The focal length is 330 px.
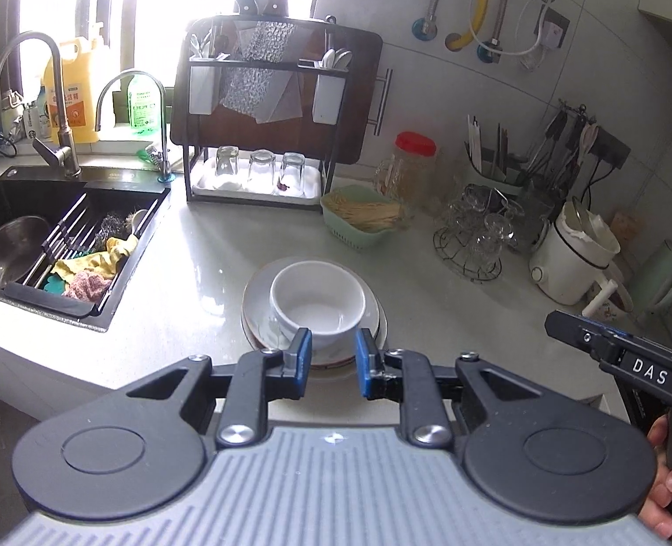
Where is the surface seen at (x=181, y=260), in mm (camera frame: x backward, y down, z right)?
(-513, -19, -259)

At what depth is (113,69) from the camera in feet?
2.041

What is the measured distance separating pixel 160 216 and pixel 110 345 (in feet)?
0.978

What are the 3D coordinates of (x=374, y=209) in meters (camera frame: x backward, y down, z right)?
(-0.594, -0.116, 0.070)

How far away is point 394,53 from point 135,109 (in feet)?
2.124

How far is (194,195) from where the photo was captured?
2.054 ft

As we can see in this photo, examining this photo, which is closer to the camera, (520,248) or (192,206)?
(192,206)

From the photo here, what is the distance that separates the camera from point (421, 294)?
22.56 inches

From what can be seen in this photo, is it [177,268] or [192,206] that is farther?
[192,206]

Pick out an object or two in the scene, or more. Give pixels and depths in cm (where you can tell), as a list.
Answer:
- green basket (362, 217): 59.6 cm
- wire glass stand (476, 243)
- black sink (50, 247)
- dish rack (257, 173): 66.7 cm
- white pot (569, 256): 56.7 cm
- white bowl (317, 298): 47.9 cm

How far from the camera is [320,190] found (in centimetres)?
69.7

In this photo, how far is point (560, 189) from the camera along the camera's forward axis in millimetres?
726

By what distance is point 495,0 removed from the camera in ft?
1.494

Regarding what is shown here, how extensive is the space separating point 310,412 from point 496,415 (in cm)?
35.9

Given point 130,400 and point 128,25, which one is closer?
point 130,400

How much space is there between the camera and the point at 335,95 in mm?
512

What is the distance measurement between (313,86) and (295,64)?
60 millimetres

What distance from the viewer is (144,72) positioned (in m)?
0.470
